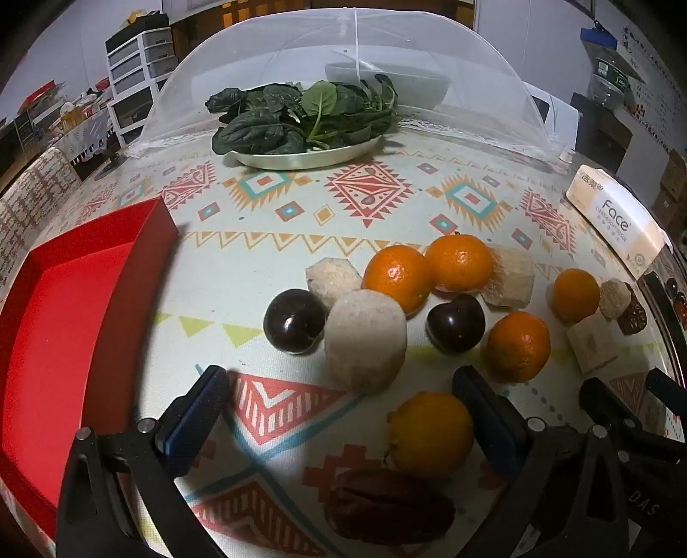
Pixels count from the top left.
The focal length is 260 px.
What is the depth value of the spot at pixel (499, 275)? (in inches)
approx. 4.6 in

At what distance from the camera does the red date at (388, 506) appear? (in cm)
approx. 6.4 cm

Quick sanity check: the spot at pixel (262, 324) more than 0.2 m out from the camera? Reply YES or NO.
NO

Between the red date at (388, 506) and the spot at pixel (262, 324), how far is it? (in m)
approx. 0.103 m

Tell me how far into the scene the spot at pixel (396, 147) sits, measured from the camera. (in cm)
approx. 25.9 cm

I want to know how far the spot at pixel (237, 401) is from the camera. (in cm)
approx. 10.7 cm

